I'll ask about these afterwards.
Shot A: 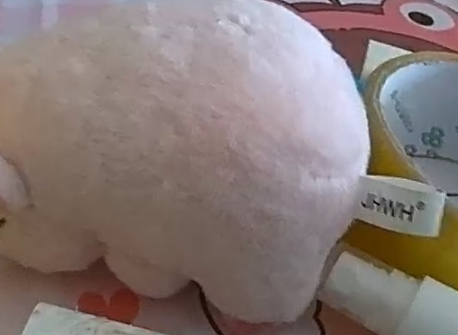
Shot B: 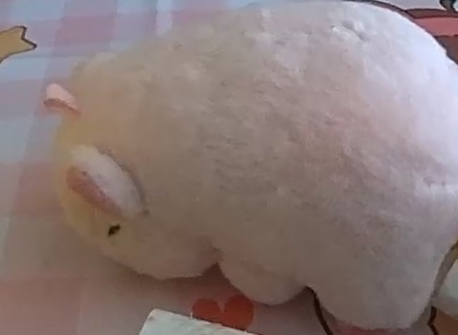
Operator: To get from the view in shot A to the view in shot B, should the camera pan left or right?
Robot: Left
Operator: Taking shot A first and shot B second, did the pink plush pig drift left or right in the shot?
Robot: Right
